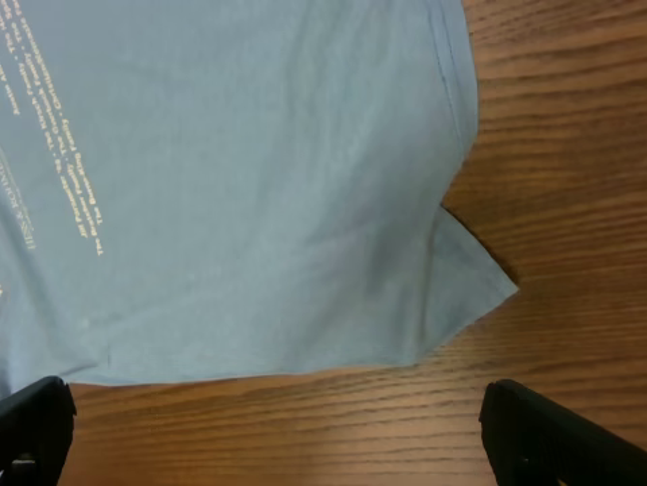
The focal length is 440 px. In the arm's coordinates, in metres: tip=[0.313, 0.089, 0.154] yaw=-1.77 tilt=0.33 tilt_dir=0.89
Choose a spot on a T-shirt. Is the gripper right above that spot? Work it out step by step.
T-shirt: at (152, 170)
Going straight down, the gripper lands at: (363, 227)
Offset right in the image ≈ -0.135 m
Offset up in the image ≈ 0.026 m
Image right, in the arm's axes = (cos(yaw), sin(yaw)) = (cos(-1.77), sin(-1.77)) = (-0.198, -0.980)
Image up, in the arm's axes = (-sin(yaw), cos(yaw)) = (0.980, -0.198)
Move = offset right * image right + offset up * image up = -0.135 * (-0.198, -0.980) + 0.026 * (0.980, -0.198) = (0.052, 0.127) m
New position = tip + move = (0.313, 0.089) + (0.052, 0.127) = (0.365, 0.216) m
Distance to move = sqrt(0.052^2 + 0.127^2) = 0.137 m
Lined up (within 0.02 m)? 0.137 >= 0.02, so no
